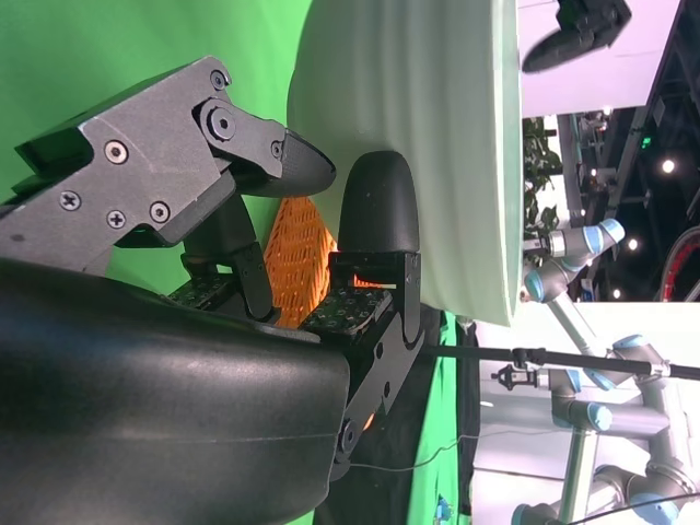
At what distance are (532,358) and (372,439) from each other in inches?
14.11

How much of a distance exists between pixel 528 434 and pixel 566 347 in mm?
394

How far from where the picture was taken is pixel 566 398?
1.348m

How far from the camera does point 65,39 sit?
228 mm

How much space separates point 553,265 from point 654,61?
1.666 m

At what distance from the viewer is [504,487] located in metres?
1.648

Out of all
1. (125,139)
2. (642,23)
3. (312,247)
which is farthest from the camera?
(642,23)

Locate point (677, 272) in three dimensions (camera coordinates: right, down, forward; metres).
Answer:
(3.671, 0.130, 4.783)

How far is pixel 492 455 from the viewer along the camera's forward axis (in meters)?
1.701

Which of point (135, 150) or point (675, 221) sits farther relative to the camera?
point (675, 221)

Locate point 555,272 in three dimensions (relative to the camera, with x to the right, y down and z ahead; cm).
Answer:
(68.7, 3.9, 145.4)

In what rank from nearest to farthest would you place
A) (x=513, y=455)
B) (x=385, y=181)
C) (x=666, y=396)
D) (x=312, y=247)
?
(x=385, y=181) < (x=312, y=247) < (x=666, y=396) < (x=513, y=455)

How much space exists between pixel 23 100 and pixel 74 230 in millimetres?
199

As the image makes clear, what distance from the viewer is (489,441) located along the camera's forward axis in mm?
1723

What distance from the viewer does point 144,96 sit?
7.6cm

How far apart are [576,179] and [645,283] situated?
1.468m

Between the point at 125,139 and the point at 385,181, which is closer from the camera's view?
the point at 125,139

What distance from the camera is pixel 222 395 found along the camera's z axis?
0.067 metres

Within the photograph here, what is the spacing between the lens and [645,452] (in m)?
1.435

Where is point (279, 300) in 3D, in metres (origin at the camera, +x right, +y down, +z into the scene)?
(-0.068, 0.035, 0.382)

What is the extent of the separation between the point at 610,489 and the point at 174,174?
162.6cm

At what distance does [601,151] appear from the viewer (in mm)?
5125
